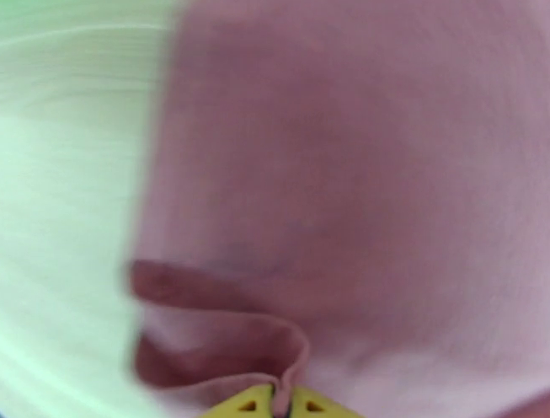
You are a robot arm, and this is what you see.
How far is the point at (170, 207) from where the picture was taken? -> About 12.3 cm.
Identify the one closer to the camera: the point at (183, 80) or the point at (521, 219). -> The point at (521, 219) is closest.
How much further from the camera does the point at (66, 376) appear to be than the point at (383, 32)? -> Approximately 4.1 cm.
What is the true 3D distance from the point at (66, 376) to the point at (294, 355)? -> Best guess: 12.6 cm.
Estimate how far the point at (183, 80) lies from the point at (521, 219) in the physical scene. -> 12.9 cm
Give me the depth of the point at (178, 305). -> That's 12.5 cm.
